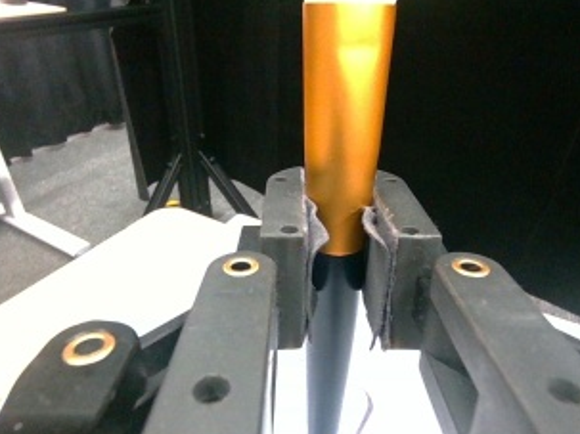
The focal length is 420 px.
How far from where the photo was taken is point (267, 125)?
1172mm

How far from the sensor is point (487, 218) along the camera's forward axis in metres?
0.957

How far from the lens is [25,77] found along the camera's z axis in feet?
6.227

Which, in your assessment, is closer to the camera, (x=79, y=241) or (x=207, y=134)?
(x=207, y=134)

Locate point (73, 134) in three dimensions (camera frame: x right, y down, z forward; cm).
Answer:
(-112.1, -42.7, 219.5)

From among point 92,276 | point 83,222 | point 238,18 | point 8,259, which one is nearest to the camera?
point 92,276

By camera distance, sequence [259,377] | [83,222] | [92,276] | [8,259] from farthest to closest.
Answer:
[83,222] > [8,259] > [92,276] > [259,377]

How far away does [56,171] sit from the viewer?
1979 millimetres

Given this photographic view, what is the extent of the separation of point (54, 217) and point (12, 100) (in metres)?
0.655

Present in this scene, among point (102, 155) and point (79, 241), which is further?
point (102, 155)

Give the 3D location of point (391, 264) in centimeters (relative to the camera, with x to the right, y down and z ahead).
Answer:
(2.1, 1.0, 8.4)

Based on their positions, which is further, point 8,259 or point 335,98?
point 8,259

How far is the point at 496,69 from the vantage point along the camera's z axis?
0.824 meters

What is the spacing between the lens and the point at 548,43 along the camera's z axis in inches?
29.93

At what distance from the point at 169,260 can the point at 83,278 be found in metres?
0.070

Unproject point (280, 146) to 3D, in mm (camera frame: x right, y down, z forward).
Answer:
(-25, -200, 1179)

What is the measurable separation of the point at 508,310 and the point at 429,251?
0.021 m

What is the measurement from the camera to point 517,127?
0.844 meters

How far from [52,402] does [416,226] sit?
0.069 m

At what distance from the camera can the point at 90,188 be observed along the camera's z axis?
1847 mm

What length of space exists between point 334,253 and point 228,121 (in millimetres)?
1196

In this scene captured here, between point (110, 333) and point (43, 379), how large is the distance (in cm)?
1.1

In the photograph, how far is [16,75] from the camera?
186.7 centimetres
